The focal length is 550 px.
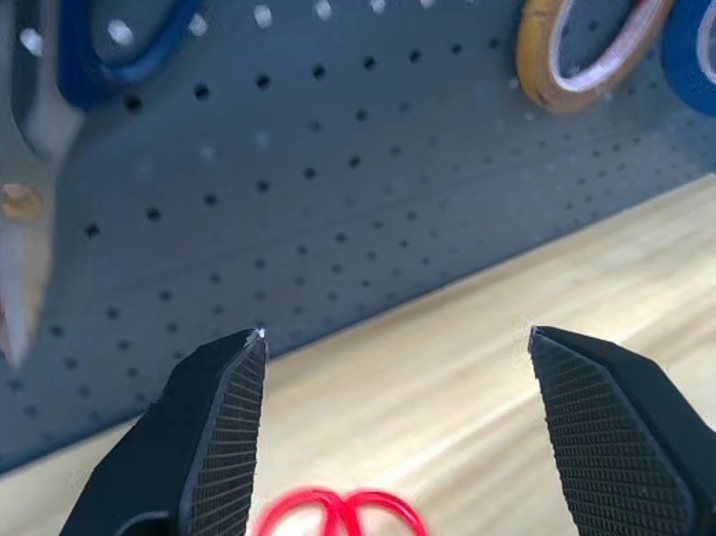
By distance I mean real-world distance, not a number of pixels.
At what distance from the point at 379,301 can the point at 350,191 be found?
0.360ft

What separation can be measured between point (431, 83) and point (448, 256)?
0.14 metres

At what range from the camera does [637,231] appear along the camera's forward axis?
47.3 cm

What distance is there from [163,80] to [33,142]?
5.5 centimetres

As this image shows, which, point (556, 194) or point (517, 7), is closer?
point (517, 7)

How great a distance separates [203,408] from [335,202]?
0.21m

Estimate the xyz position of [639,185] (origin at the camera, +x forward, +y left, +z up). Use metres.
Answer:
(0.472, -0.243, 0.071)

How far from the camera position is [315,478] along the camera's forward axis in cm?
28.5

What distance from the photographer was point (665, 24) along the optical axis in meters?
0.31

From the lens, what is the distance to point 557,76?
10.90 inches

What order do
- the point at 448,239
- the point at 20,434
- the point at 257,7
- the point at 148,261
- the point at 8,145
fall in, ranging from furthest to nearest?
the point at 448,239 → the point at 20,434 → the point at 148,261 → the point at 257,7 → the point at 8,145

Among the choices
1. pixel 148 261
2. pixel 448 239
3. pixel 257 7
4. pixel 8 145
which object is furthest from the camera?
pixel 448 239

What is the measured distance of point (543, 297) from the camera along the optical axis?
40.2 cm

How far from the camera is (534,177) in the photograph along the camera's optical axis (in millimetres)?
365

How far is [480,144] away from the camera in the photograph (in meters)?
0.30

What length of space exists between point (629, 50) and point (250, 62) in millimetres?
221

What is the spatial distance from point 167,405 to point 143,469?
0.01 metres

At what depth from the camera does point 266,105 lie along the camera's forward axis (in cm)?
21.1

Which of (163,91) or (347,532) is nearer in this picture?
(163,91)

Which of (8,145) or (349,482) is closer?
(8,145)

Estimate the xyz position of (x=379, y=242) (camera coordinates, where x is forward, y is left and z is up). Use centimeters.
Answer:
(31.8, -1.3, 1.5)

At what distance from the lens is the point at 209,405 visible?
2.85 inches

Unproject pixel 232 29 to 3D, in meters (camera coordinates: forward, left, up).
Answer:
(0.184, 0.042, 0.079)
